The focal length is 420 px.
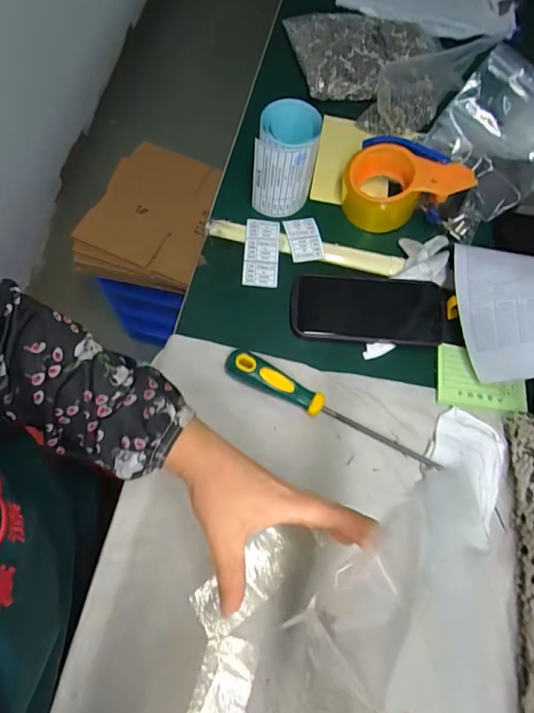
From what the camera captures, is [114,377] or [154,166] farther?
[154,166]

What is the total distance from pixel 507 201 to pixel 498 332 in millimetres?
202

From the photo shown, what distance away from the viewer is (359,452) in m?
0.426

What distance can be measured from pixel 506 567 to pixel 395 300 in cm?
28.7

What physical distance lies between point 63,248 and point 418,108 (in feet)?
4.062

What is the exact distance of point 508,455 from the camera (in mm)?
431

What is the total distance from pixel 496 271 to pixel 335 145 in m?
0.317

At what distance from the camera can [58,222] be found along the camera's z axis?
4.533ft

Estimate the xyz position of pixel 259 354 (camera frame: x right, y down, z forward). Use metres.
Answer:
(-0.008, -0.002, 0.451)

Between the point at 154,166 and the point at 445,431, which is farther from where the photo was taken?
the point at 154,166

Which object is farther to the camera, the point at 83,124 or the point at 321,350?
the point at 83,124

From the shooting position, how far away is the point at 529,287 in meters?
0.420

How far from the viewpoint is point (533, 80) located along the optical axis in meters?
0.474

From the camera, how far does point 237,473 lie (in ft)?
0.951

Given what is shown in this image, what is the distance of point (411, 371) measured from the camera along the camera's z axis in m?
0.465

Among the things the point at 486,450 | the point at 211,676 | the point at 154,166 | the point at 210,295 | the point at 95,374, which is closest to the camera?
the point at 95,374

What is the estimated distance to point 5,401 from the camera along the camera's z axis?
27.0cm

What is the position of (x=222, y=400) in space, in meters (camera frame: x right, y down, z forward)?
(-0.046, 0.045, 0.434)

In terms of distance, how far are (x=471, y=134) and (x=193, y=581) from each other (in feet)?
1.957

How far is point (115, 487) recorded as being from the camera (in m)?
0.400

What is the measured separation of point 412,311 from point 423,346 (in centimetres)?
4.1

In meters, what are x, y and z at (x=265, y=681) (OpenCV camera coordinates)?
(-0.001, 0.276, 0.359)

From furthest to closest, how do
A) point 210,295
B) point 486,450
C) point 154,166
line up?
1. point 154,166
2. point 210,295
3. point 486,450
